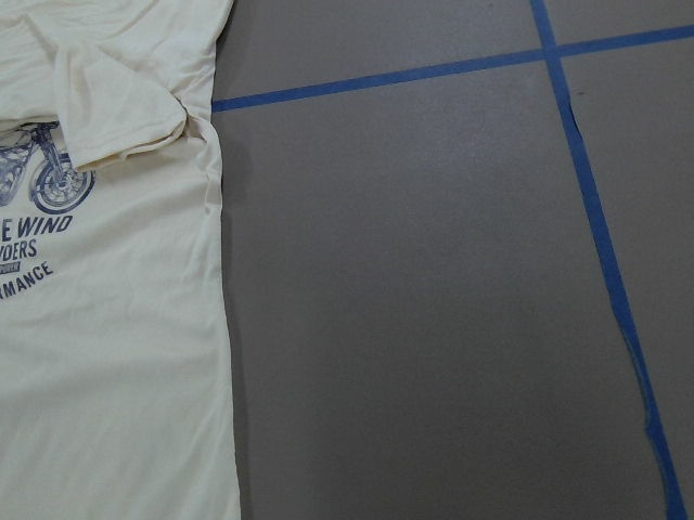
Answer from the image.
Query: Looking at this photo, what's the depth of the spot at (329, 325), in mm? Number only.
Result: 314
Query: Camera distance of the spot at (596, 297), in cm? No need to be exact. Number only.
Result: 30
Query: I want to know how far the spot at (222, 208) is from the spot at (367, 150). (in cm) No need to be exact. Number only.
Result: 11
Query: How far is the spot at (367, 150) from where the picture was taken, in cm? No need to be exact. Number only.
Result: 35
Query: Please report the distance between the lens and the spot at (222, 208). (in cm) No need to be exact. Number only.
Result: 35
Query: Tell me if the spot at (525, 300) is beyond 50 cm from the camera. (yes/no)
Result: No
